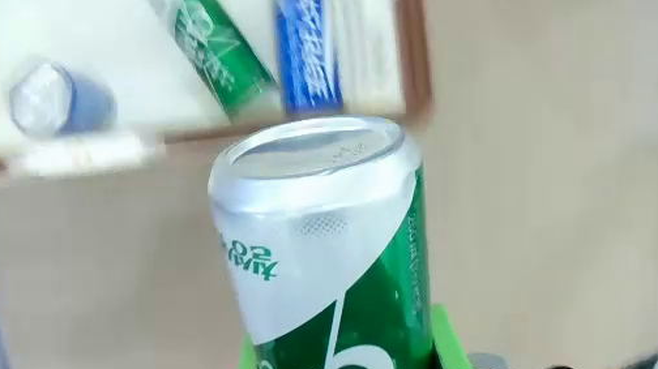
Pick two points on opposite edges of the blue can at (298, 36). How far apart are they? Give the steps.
Actual size ≈ 4.5 cm
Endpoints: (276, 40), (329, 32)
Size in the image = √((329 − 276)² + (40 − 32)²) = 54 px
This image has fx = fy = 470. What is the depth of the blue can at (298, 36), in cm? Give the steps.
Depth = focal length × actual size ÷ size in the image = 470 × 4.5 ÷ 54 = 39.2 cm
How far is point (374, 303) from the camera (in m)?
0.110
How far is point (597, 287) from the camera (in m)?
0.561
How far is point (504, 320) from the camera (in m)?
0.526
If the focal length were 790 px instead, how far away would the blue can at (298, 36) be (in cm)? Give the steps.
Depth = focal length × actual size ÷ size in the image = 790 × 4.5 ÷ 54 = 65.8 cm
